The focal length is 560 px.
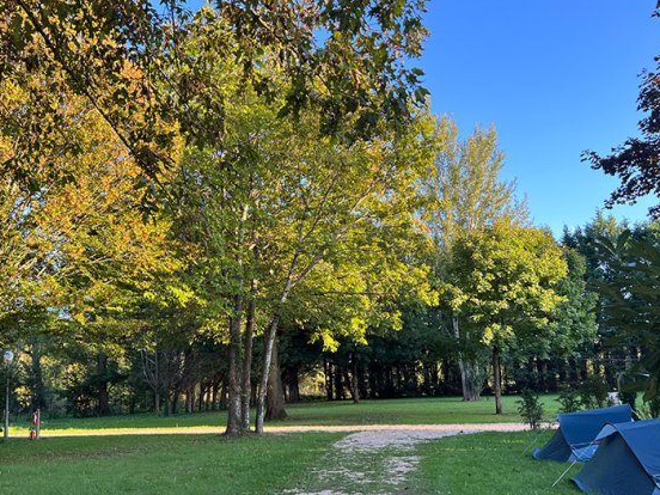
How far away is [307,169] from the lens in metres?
16.1

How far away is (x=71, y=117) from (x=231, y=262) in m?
4.68

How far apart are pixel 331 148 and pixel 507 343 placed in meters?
11.4

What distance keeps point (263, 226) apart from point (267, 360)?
14.6 ft

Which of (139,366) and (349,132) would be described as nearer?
(349,132)

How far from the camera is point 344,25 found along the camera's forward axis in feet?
12.6

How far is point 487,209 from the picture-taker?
32.9 m

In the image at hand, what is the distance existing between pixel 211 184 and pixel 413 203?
39.5ft

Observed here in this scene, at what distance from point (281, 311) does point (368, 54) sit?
13.6 metres

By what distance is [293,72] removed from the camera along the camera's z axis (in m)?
4.44

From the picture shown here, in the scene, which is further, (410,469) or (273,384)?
(273,384)

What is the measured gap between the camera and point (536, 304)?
2151 centimetres

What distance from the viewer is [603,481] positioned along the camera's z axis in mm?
7626

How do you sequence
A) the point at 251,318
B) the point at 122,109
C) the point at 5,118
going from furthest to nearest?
the point at 251,318, the point at 5,118, the point at 122,109

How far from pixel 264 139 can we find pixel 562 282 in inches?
656

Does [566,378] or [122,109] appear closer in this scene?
[122,109]

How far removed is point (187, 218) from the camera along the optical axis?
5664 mm

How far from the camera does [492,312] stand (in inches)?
836

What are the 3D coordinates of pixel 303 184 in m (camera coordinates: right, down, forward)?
(-0.80, -1.87, 16.85)

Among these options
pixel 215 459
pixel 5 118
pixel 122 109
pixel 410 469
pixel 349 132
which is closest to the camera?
pixel 349 132

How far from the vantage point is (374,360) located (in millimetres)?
48752

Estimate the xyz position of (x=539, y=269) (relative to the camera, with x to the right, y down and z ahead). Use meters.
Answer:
(8.14, 0.86, 21.90)

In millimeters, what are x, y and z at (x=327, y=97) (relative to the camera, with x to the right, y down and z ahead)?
(-24, -1200, 4531)
